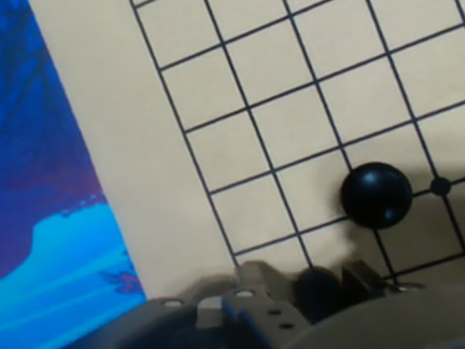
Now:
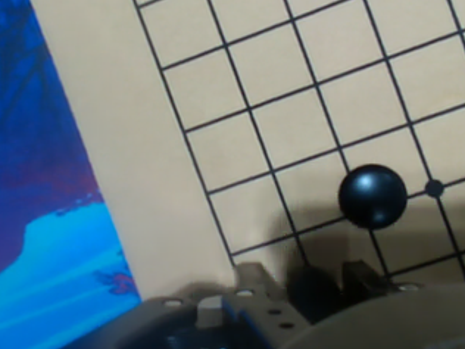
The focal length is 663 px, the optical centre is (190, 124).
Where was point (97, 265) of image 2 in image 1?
[103, 265]
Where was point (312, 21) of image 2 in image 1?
[311, 16]
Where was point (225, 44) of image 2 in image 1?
[223, 43]
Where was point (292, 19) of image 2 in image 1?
[290, 15]
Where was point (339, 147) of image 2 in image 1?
[340, 146]
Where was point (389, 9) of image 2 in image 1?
[390, 2]
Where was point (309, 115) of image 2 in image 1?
[310, 113]
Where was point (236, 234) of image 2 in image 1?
[238, 234]
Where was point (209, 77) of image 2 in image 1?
[207, 76]
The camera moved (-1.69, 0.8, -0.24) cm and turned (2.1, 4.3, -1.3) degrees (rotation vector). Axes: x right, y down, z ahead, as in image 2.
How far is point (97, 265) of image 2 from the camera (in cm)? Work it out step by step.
Match in image 1: (103, 265)
Lens distortion: small
Without the rotation = (103, 265) rotated by (-2.1, -4.3, 1.3) degrees = (47, 290)
Disparity in x = 47 - 97 = -50 px
Pixels from centre = 47 - 190 = -143 px
Depth = (focal length * move right - pixels from centre * move ahead) / disparity = (663 * (-1.69) - (-143) * (-0.24)) / (-50) = (-1120.47 - 34.32) / (-50) = -1154.79 / (-50) = 23.1 cm
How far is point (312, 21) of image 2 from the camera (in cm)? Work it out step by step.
Match in image 1: (311, 16)
Lens distortion: small
Without the rotation = (311, 16) rotated by (-2.1, -4.3, 1.3) degrees = (262, 44)
Disparity in x = 262 - 312 = -50 px
Pixels from centre = 262 - 190 = 72 px
Depth = (focal length * move right - pixels from centre * move ahead) / disparity = (663 * (-1.69) - 72 * (-0.24)) / (-50) = (-1120.47 - (-17.28)) / (-50) = -1103.19 / (-50) = 22.1 cm
